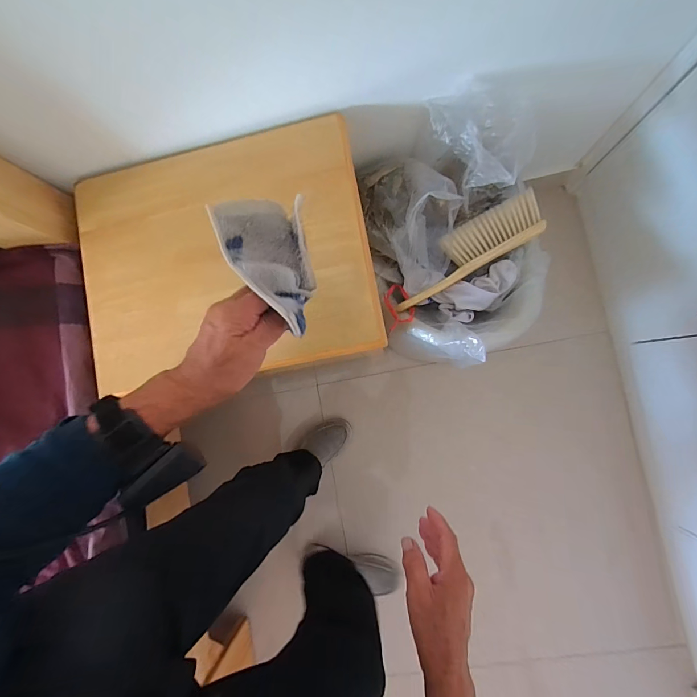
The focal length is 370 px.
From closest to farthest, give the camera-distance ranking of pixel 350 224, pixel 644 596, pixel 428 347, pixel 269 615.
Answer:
pixel 350 224
pixel 428 347
pixel 644 596
pixel 269 615

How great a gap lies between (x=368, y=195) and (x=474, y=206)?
0.216 m

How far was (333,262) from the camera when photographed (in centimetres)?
56.6

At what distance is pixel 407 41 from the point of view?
0.845m

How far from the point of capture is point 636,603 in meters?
1.027

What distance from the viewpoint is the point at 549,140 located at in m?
0.868

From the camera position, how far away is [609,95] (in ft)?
2.469

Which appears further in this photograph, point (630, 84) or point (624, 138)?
point (624, 138)

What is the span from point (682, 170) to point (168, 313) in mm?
977

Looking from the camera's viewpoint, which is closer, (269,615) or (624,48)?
(624,48)

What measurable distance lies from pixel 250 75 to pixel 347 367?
28.91 inches

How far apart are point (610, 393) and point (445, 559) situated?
88.3 cm

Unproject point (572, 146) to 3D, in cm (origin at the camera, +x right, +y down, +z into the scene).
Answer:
(53.1, -48.1, 87.5)

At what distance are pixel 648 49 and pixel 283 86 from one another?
0.723m

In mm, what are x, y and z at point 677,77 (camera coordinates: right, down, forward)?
(573, -473, 641)

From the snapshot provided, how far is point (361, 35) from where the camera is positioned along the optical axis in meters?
0.852

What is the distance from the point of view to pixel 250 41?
31.28 inches

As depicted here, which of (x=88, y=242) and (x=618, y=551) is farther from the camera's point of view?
(x=618, y=551)

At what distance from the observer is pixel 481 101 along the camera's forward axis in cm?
61.6

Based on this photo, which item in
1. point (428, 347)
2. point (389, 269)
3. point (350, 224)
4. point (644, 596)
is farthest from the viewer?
point (644, 596)

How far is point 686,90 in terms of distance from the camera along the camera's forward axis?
635mm

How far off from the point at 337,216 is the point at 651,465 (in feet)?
3.189

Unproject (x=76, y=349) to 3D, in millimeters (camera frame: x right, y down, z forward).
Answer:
(-464, 1, 627)
